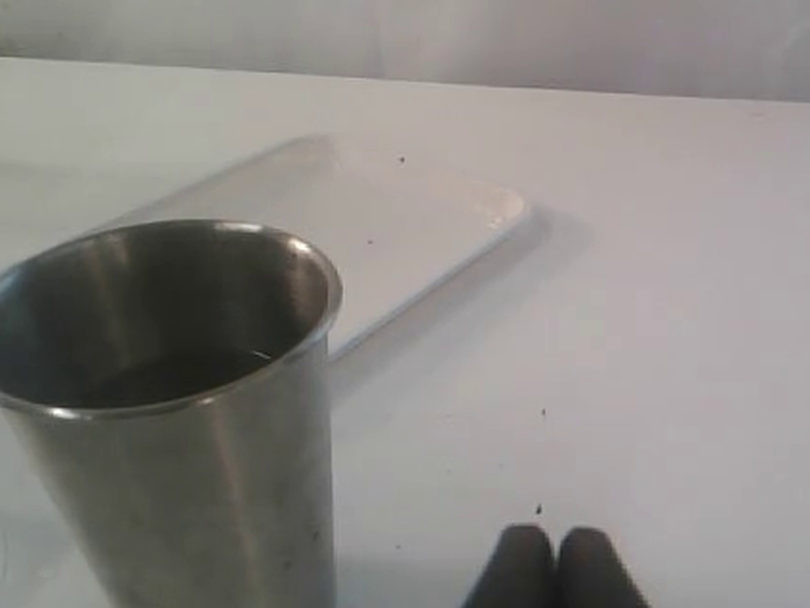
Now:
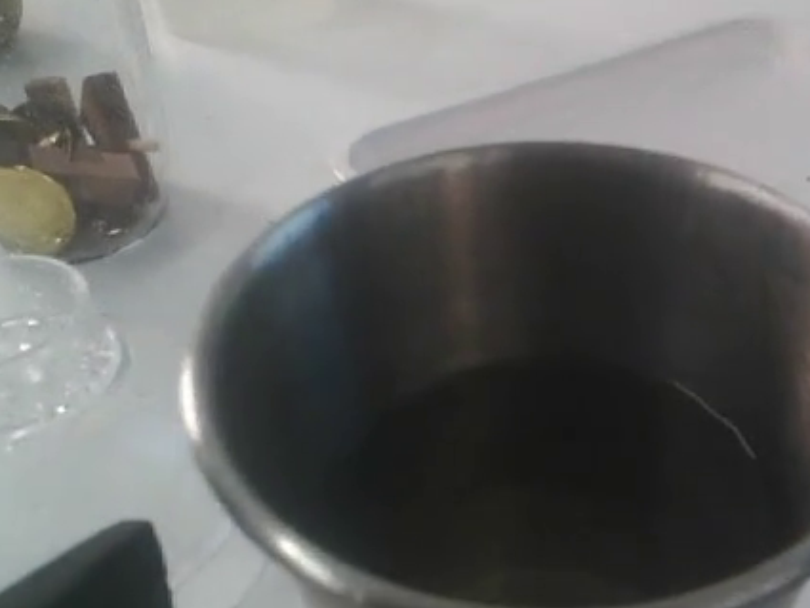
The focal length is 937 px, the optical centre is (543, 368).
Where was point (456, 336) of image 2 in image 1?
[112, 345]
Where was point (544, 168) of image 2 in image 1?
[143, 238]
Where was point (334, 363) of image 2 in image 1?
[38, 367]
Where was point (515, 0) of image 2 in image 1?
[107, 147]
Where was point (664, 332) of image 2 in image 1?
[239, 317]
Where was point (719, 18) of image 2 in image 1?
[284, 138]
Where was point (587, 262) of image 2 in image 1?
[184, 286]
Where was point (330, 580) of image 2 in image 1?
[73, 412]
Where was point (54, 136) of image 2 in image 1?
out of view
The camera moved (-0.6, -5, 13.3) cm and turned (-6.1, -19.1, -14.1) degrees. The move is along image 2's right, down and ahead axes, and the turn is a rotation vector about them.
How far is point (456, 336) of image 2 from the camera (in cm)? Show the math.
Match in image 1: (112, 345)
Lens distortion: small
Corrected for the turn = (112, 345) rotated by (6.1, 19.1, 14.1) degrees = (474, 191)
Parallax in y = 191 - 336 = -145 px
Pixels from centre = 191 - 368 = -177 px
Depth = (focal length × move down - pixels from centre × move ahead) / parallax = (937 × (-5) - (-177) × 13.3) / (-145) = (-4685 - (-2354.1)) / (-145) = -2330.9 / (-145) = 16.1 cm
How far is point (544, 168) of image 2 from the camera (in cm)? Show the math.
Match in image 1: (143, 238)
Lens distortion: small
Corrected for the turn = (143, 238) rotated by (6.1, 19.1, 14.1) degrees = (522, 96)
Parallax in y = 96 - 168 = -72 px
Pixels from centre = 96 - 368 = -272 px
Depth = (focal length × move down - pixels from centre × move ahead) / parallax = (937 × (-5) - (-272) × 13.3) / (-72) = (-4685 - (-3617.6)) / (-72) = -1067.4 / (-72) = 14.8 cm
